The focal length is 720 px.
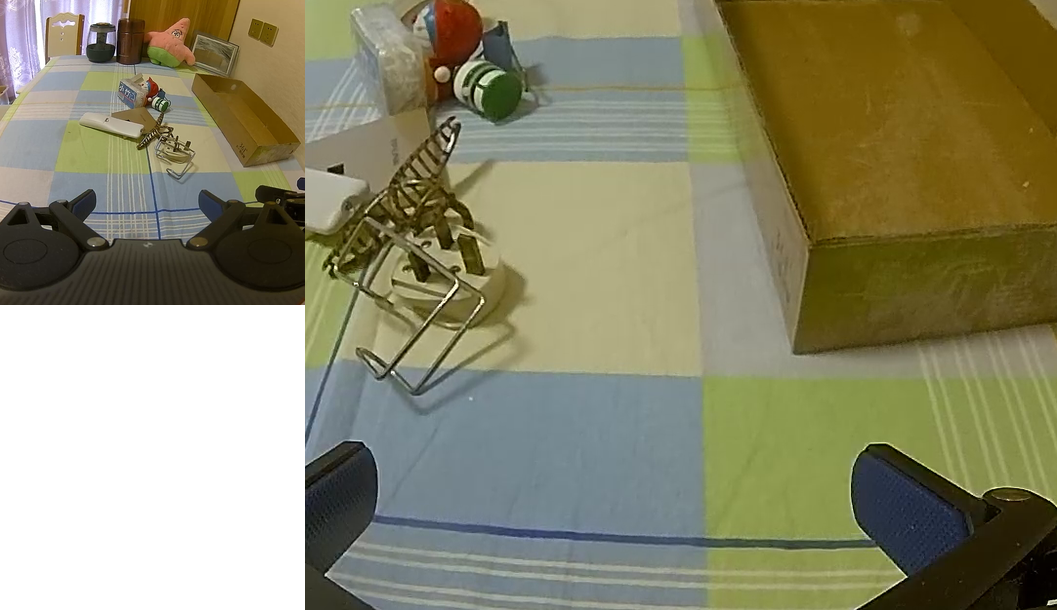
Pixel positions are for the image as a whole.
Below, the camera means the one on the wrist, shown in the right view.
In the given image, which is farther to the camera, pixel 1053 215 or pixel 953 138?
pixel 953 138

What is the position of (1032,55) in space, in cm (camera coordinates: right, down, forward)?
(23.3, -16.0, 42.0)

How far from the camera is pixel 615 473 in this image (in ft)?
0.909

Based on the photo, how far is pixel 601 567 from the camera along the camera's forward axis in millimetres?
251

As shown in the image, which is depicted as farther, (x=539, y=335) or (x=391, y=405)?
(x=539, y=335)

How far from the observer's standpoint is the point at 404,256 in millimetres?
335

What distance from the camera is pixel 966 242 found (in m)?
0.272

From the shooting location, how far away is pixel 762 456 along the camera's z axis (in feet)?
0.924

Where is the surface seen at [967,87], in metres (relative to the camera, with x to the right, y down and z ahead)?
(0.195, -0.143, 0.450)

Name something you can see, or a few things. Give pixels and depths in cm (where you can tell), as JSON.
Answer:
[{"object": "cardboard box", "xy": [989, 274], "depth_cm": 28.8}, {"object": "wire rack", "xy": [427, 318]}]

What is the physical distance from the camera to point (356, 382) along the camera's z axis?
0.995 ft

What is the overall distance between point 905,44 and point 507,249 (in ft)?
1.056

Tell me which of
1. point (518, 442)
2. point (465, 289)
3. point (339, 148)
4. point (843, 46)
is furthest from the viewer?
point (843, 46)

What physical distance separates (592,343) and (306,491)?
223mm

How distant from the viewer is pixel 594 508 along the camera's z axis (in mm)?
267

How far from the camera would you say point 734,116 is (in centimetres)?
39.0

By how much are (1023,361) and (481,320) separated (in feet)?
0.817

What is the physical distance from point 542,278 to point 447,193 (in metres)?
0.073
